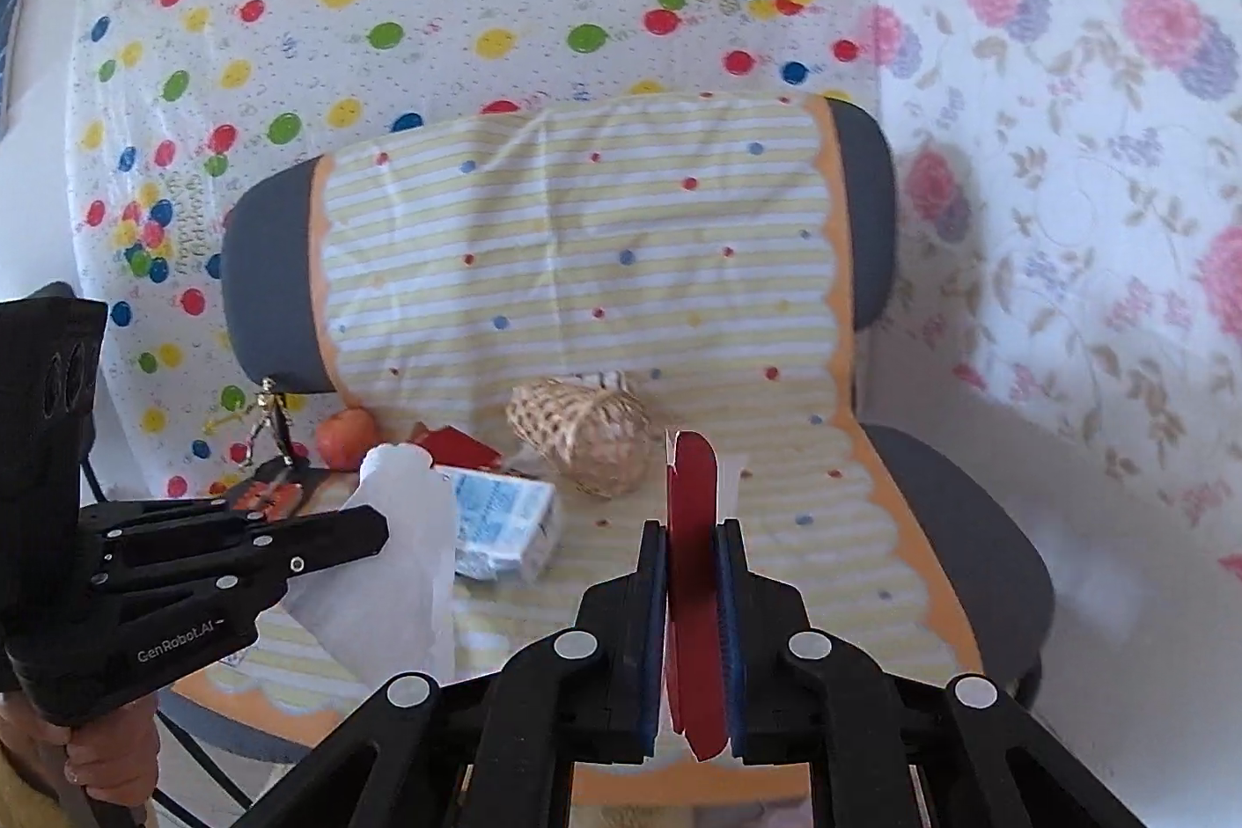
Question: Does the tissue at [381, 613] appear somewhere other than left of the photo's centre?
Answer: no

Question: Sorting objects by depth in ascending order, with depth measured from the camera, which comes first, the tissue at [381, 613] or the small gold figurine at [274, 419]?
Answer: the tissue

Question: Which of the tissue at [381, 613] or the small gold figurine at [274, 419] could the wrist camera touch with a shorter straight move?
Answer: the tissue

